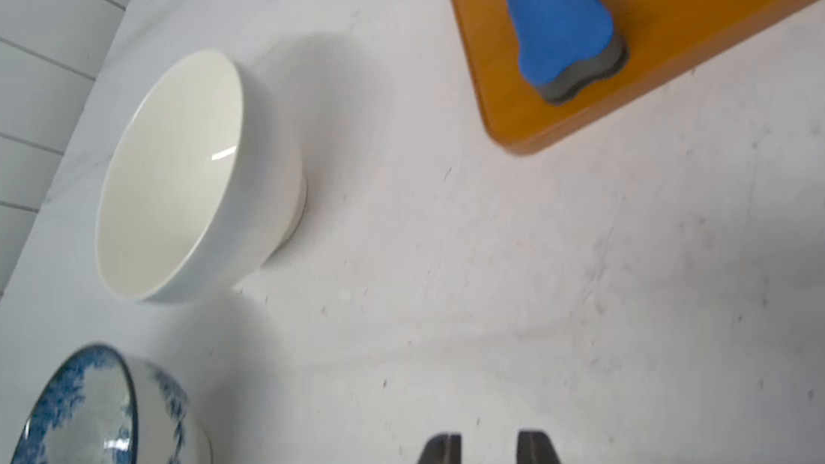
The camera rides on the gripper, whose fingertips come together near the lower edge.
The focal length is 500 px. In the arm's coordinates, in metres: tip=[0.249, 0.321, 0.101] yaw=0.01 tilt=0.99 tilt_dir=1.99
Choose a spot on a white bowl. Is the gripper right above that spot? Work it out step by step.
White bowl: pixel (163, 240)
Where the gripper would land: (627, 442)
Error right in the picture ~ -0.242 m
Error up in the picture ~ 0.089 m
Picture right, in the arm's axes = (cos(yaw), sin(yaw)) = (cos(0.01), sin(0.01)) = (1.000, 0.010)
Picture up, in the arm's axes = (-sin(yaw), cos(yaw)) = (-0.010, 1.000)
Move = error right * picture right + error up * picture up = -0.242 * (1.000, 0.010) + 0.089 * (-0.010, 1.000) = (-0.243, 0.087) m
New position = tip + move = (0.249, 0.321) + (-0.243, 0.087) = (0.006, 0.408) m
Distance to move = sqrt((-0.243)**2 + 0.087**2) = 0.258 m
Lined up (within 0.02 m)? 0.258 >= 0.02, so no
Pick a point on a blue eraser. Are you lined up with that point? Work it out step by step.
Blue eraser: pixel (573, 49)
Where the gripper would land: (627, 442)
Error right in the picture ~ 0.002 m
Error up in the picture ~ 0.121 m
Picture right, in the arm's axes = (cos(yaw), sin(yaw)) = (cos(0.01), sin(0.01)) = (1.000, 0.010)
Picture up, in the arm's axes = (-sin(yaw), cos(yaw)) = (-0.010, 1.000)
Move = error right * picture right + error up * picture up = 0.002 * (1.000, 0.010) + 0.121 * (-0.010, 1.000) = (0.001, 0.121) m
New position = tip + move = (0.249, 0.321) + (0.001, 0.121) = (0.250, 0.442) m
Distance to move = sqrt(0.001**2 + 0.121**2) = 0.121 m
Lined up (within 0.02 m)? 0.121 >= 0.02, so no
